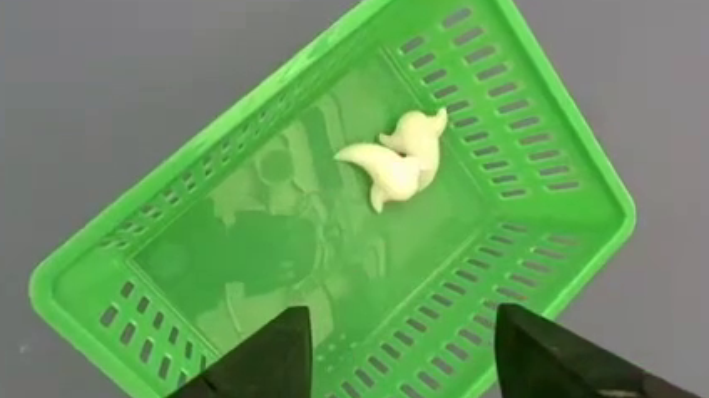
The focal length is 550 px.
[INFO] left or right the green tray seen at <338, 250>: Left
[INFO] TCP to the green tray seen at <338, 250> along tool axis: 0.095 m
